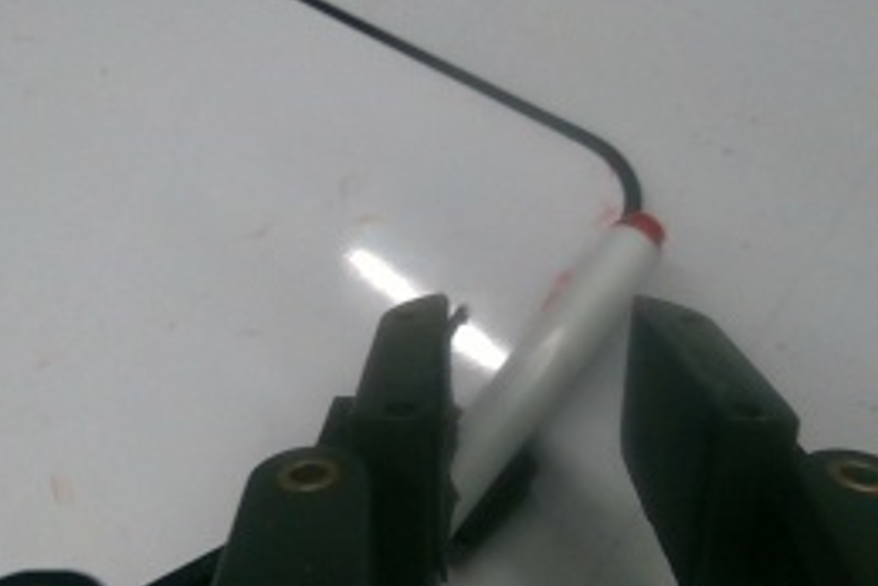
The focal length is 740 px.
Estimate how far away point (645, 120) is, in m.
0.163
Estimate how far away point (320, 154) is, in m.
0.156
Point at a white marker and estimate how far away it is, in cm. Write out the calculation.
Pixel: (584, 313)
Edge pixels: (520, 346), (568, 384)
Apparent size = √((568 − 520)² + (384 − 346)²) = 61 px
Real size ≈ 1.0 cm
Distance from the camera = focal length × real size / apparent size = 740 × 1.0 / 61 = 12.1 cm
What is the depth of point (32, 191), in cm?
15.2
